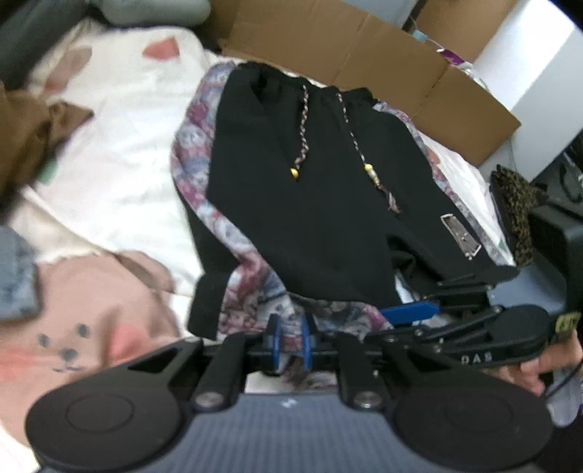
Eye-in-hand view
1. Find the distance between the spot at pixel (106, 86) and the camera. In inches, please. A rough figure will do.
11 inches.
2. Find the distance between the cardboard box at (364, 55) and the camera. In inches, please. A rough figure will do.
18 inches.
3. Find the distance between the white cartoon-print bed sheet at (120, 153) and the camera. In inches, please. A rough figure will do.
10 inches.
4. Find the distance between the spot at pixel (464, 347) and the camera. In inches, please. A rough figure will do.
5 inches.
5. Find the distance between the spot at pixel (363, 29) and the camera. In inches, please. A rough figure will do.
16 inches.
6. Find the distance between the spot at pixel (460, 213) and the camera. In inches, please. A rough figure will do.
15 inches.
